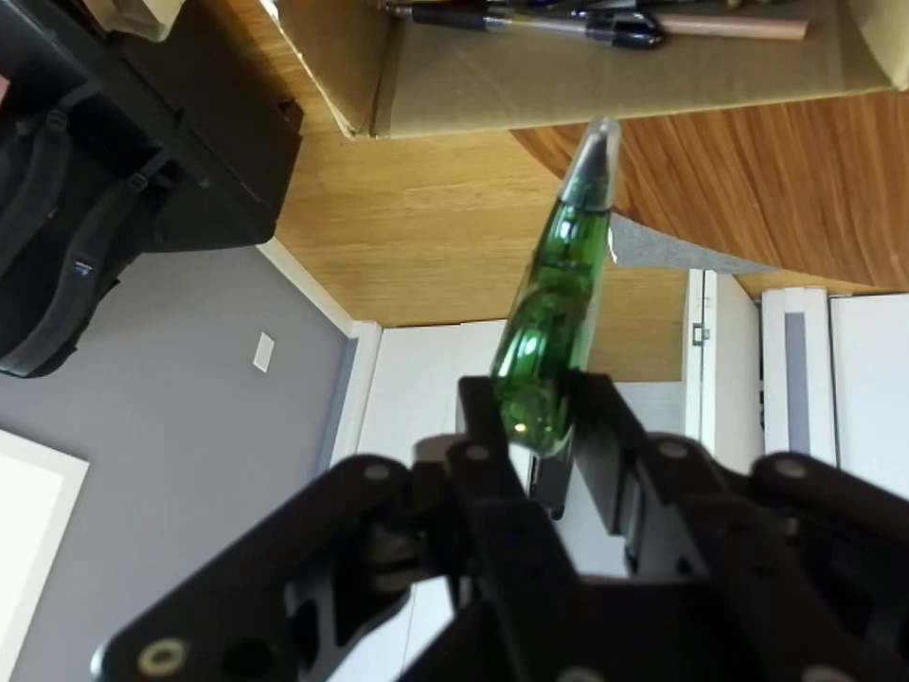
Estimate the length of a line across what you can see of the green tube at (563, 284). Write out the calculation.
Real span ≈ 1.9 cm
Edge pixels: (525, 275), (598, 293)
Apparent span = √((598 − 525)² + (293 − 275)²) = 75 px
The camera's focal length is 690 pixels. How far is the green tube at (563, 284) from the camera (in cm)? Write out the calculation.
Distance from the camera = focal length × real span / apparent span = 690 × 1.9 / 75 = 17.5 cm
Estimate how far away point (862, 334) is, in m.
2.118
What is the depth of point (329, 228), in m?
2.433
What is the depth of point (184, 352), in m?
2.229
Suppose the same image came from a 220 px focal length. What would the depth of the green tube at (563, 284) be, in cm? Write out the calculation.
Distance from the camera = focal length × real span / apparent span = 220 × 1.9 / 75 = 5.6 cm
